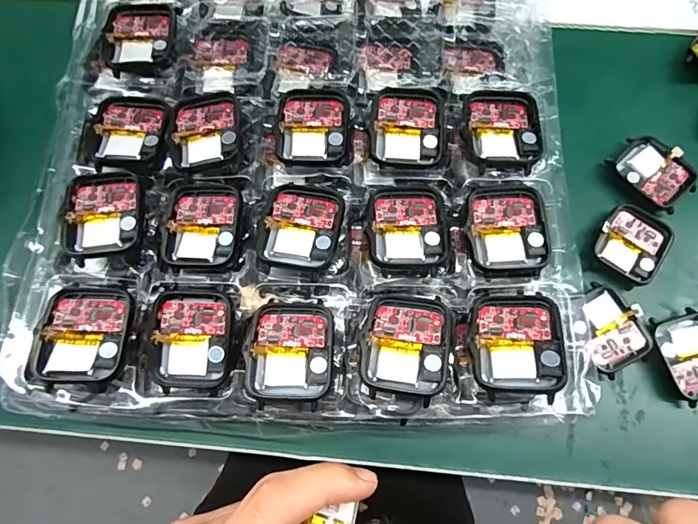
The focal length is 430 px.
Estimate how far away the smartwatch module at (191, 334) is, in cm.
19.9
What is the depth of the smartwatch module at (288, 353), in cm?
19.2
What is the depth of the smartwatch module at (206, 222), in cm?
21.6
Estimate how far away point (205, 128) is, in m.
0.220
